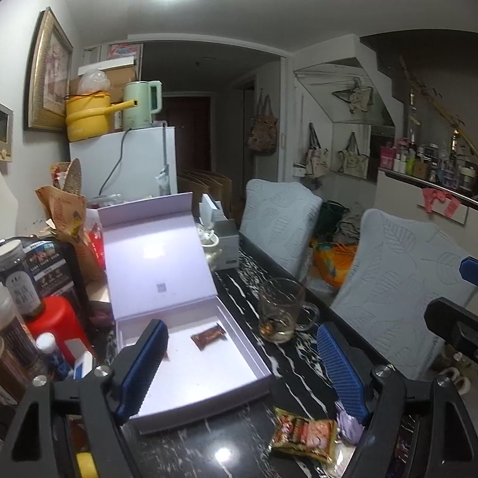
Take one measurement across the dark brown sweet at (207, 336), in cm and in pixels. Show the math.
True size ≈ 6.3 cm
Edge pixels: (195, 344), (222, 328)
Size in pixels = √((222 - 195)² + (344 - 328)²) = 31 px
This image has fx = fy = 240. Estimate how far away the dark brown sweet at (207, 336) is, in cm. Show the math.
Depth = focal length · true size / size in pixels = 240 · 6.3 / 31 = 48.8 cm
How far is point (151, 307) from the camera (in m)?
0.44
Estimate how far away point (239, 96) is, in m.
2.77
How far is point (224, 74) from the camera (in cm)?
229.1
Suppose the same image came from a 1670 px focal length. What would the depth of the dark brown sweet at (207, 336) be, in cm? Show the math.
Depth = focal length · true size / size in pixels = 1670 · 6.3 / 31 = 339.4 cm
